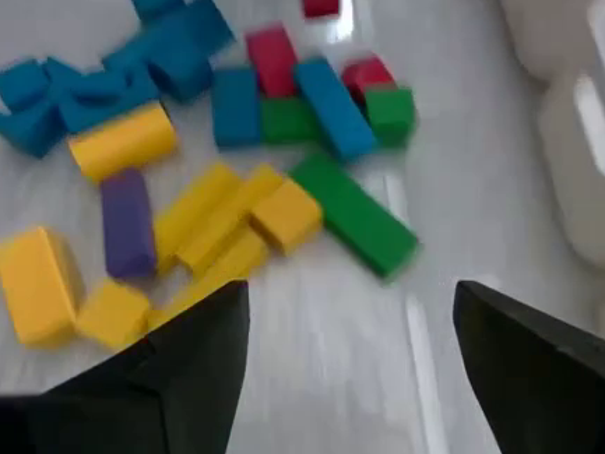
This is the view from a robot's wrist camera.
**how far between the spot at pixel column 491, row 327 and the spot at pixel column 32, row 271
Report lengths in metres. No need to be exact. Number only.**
0.24

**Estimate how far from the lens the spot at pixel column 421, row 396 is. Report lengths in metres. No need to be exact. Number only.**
0.24

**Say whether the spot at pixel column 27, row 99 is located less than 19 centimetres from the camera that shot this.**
Nope.

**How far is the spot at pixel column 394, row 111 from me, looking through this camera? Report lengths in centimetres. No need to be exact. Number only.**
28

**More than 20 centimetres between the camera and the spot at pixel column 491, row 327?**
Nope.

